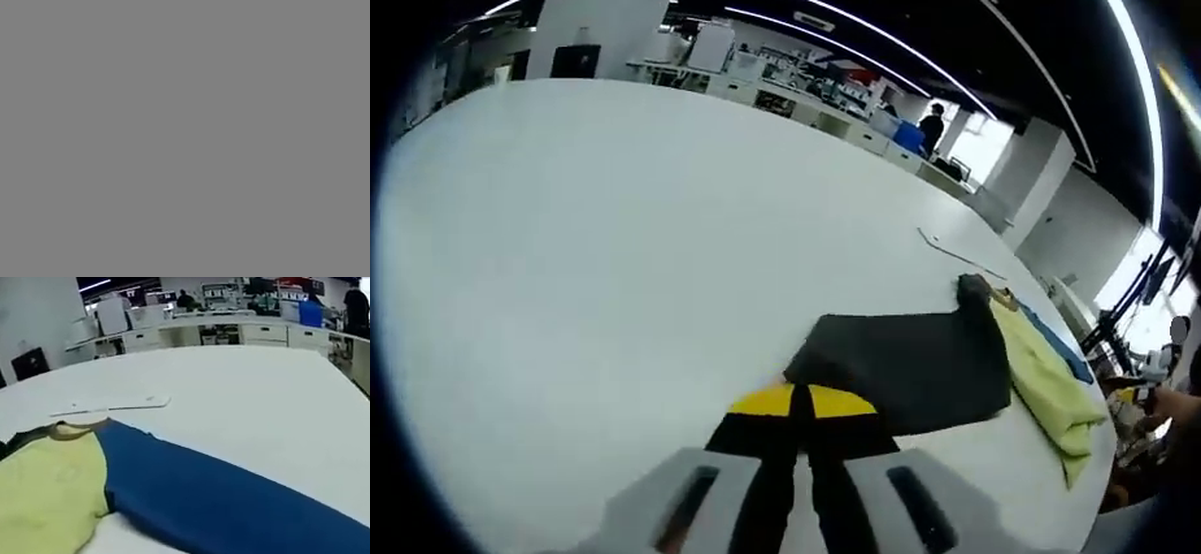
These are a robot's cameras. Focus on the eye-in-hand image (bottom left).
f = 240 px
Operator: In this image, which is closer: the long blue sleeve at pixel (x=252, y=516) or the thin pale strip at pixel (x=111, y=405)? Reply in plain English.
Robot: The long blue sleeve, it seems.
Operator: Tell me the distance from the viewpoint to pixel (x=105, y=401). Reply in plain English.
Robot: The camera is 0.545 m from pixel (x=105, y=401).
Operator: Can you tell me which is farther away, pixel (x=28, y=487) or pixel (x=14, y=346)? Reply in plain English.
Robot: Farther: pixel (x=14, y=346)
